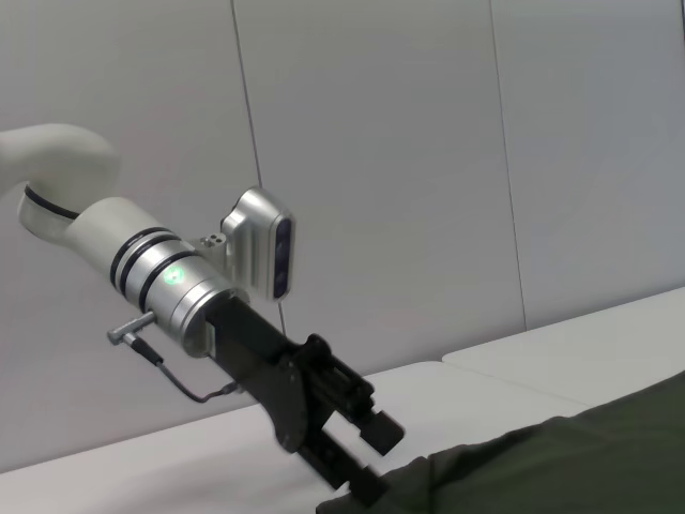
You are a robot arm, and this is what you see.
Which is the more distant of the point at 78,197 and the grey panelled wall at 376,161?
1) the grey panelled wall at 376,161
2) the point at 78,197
1)
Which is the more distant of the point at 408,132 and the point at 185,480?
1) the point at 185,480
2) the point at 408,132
2)
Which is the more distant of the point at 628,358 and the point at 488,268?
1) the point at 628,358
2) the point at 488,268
2)
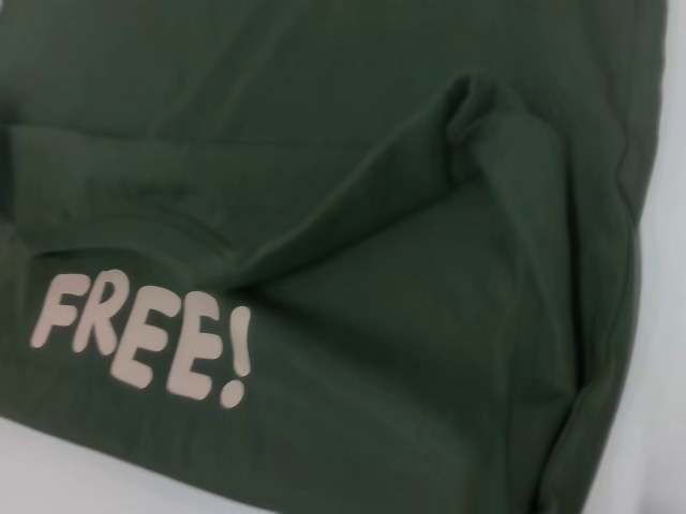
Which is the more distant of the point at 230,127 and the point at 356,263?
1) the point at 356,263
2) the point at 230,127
2)
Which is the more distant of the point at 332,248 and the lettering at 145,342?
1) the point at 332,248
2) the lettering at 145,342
2)
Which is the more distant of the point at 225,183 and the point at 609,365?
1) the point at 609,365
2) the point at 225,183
2)
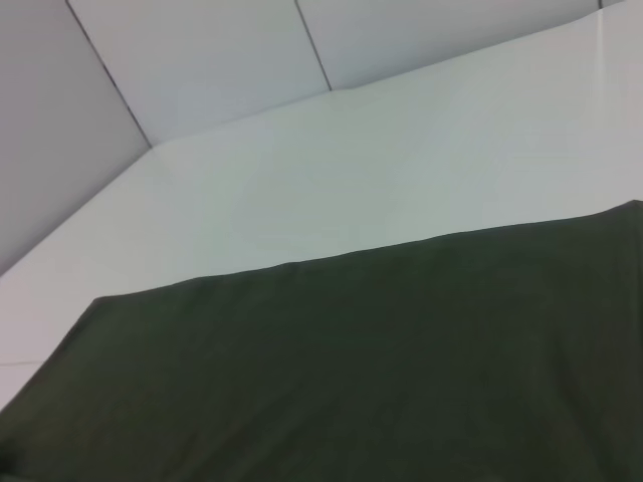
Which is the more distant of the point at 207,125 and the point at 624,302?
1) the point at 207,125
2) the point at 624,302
1)
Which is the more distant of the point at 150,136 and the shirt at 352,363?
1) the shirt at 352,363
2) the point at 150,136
2)
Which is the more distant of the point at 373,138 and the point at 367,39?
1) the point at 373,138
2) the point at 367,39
2)
